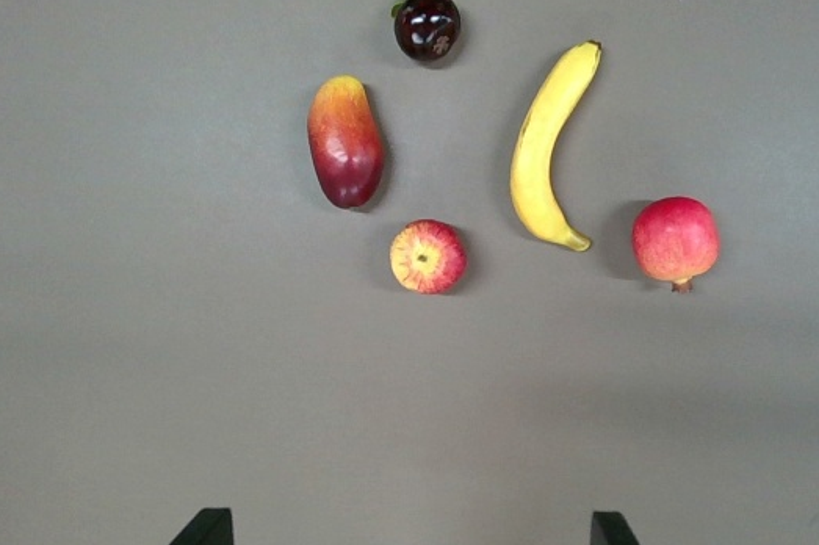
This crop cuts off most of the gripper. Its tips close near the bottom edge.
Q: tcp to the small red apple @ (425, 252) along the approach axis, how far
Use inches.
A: 15.7 inches
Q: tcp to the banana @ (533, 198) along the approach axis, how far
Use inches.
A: 16.2 inches
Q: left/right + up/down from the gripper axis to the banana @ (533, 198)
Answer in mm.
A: right: 87 millimetres / up: 134 millimetres
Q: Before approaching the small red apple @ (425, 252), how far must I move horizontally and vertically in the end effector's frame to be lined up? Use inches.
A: left: 0.5 inches / up: 3.3 inches
